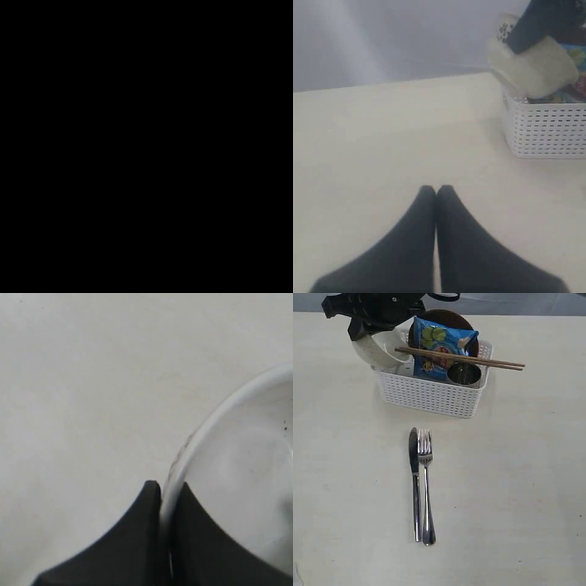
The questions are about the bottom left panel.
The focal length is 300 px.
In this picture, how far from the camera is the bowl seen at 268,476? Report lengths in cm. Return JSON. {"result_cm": 15.2}
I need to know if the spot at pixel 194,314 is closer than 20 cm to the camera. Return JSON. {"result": false}
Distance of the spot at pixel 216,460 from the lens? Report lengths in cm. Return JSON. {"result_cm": 14.4}
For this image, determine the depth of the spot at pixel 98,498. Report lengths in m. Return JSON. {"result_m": 0.325}
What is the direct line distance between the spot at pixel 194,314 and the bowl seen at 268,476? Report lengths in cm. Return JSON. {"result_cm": 24.6}
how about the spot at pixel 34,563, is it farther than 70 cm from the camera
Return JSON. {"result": false}
